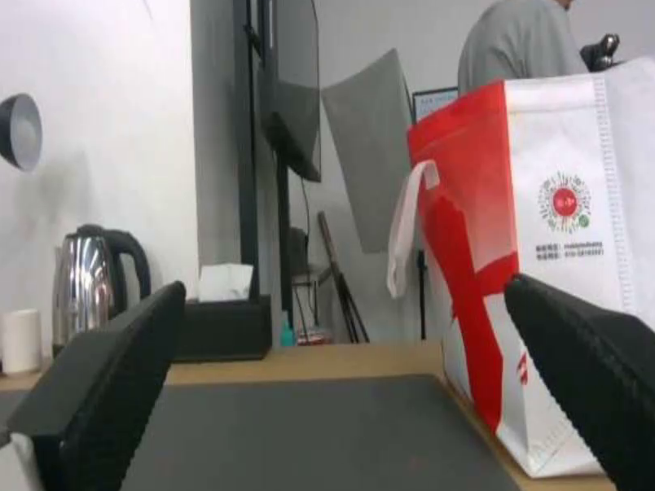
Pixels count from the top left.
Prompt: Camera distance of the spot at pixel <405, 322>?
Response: 3259mm

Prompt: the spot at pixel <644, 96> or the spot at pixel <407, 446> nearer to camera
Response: The spot at pixel <644, 96>

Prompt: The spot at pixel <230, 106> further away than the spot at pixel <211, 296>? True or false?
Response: True

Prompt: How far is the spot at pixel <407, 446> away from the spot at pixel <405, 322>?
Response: 2880mm

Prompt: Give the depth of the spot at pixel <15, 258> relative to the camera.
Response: 988mm

